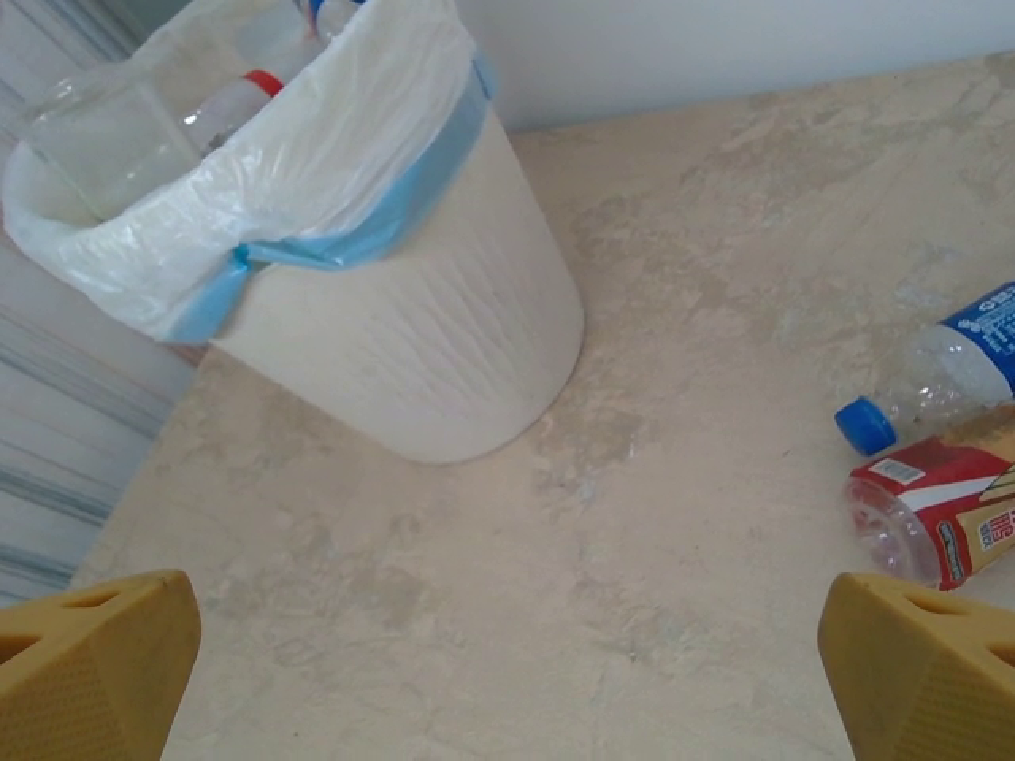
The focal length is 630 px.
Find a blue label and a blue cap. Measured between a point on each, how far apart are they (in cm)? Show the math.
Blue label: at (985, 321), depth ≈ 32.2 cm
Blue cap: at (865, 427), depth ≈ 34.2 cm
Gap in the image plane ≈ 7.6 cm
Depth gap = 34.2 - 32.2 = 2.0 cm
Straight-line distance = sqrt(gap in the image plane^2 + depth gap^2) = sqrt(7.6^2 + 2.0^2) = 7.9 cm
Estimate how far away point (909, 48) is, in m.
0.502
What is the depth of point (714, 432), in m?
0.417
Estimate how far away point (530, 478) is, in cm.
46.4
